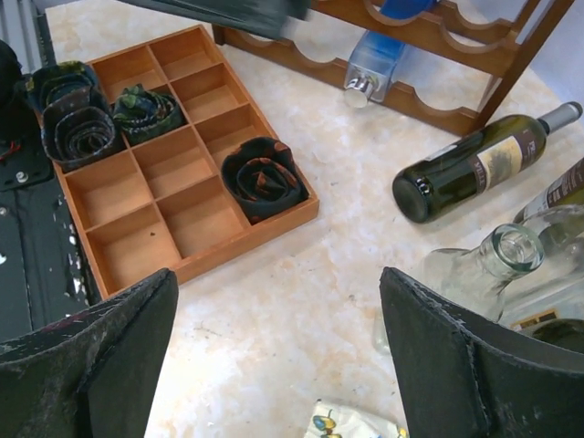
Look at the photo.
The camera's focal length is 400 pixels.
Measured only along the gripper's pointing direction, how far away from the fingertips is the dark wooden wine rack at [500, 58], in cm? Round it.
35

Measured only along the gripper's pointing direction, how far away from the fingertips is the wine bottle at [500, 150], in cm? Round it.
29

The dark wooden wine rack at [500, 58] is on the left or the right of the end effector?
right

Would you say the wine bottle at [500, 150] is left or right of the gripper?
right

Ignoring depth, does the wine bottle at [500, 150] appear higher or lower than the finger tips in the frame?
higher

